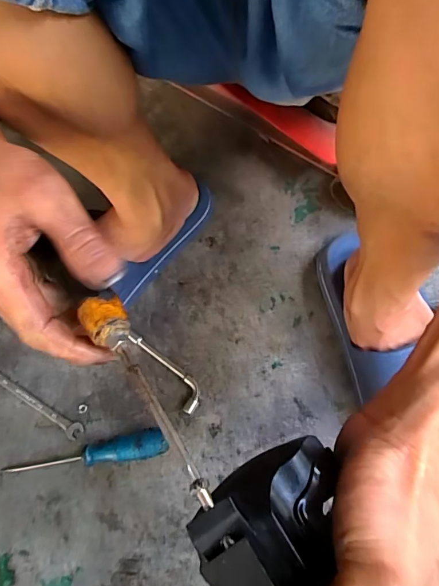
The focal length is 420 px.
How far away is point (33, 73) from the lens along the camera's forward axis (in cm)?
23.2

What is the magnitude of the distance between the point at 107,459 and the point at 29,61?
38.2 cm

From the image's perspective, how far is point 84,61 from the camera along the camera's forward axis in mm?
244

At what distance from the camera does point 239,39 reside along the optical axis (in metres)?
0.366

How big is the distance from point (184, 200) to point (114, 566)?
0.398 meters

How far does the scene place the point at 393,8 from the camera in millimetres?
151

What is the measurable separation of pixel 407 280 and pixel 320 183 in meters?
0.262

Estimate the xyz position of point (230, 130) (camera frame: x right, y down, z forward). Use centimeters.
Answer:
(1.6, -23.5, 59.9)

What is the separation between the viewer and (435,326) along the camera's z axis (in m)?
0.207

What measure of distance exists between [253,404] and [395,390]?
288 mm

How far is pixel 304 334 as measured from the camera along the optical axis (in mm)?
488

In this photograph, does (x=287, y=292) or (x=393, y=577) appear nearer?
(x=393, y=577)

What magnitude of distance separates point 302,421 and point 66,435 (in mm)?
271

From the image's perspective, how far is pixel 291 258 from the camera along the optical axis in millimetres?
520

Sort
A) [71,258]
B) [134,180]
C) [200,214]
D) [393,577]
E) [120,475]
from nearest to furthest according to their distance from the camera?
[393,577] < [71,258] < [134,180] < [120,475] < [200,214]

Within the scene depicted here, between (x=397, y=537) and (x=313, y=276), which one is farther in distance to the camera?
(x=313, y=276)

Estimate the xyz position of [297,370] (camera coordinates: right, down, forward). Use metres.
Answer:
(0.090, 0.089, 0.476)

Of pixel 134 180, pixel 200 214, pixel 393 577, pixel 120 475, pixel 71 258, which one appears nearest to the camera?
pixel 393 577

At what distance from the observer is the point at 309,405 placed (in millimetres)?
463

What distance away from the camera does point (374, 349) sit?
1.321 feet

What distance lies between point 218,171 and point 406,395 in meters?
0.455

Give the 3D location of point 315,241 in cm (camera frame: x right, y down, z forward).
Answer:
(12.1, -6.5, 52.1)

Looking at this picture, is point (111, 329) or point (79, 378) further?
point (79, 378)
